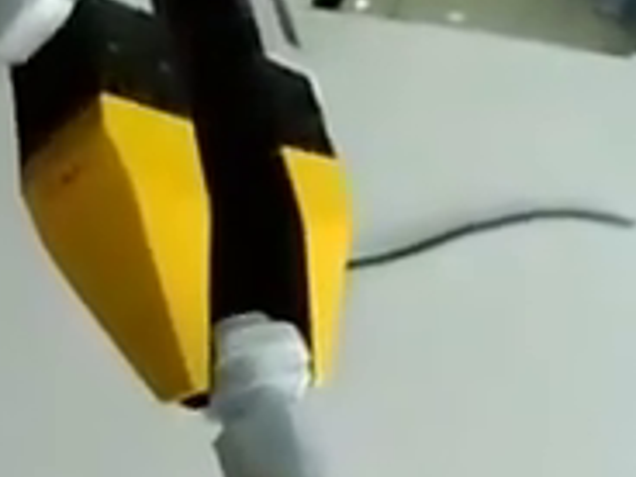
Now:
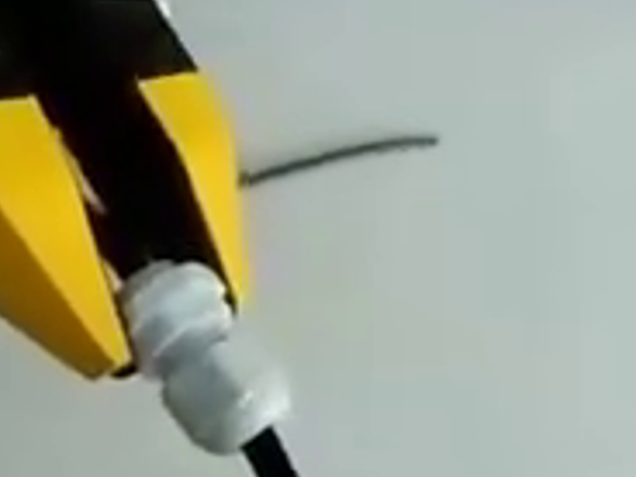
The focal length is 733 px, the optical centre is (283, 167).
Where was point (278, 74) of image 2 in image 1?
[390, 173]
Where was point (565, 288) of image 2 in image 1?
[604, 446]
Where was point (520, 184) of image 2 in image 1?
[588, 337]
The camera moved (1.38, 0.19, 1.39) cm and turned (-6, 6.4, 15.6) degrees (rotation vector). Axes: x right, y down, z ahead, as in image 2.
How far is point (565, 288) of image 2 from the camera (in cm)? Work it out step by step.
Match in image 1: (604, 446)
Lens distortion: too large to triangulate
Depth by eye ~ 42.2 cm
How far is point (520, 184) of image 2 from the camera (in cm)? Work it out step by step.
Match in image 1: (588, 337)
Lens distortion: too large to triangulate
Depth by eye ~ 48.1 cm
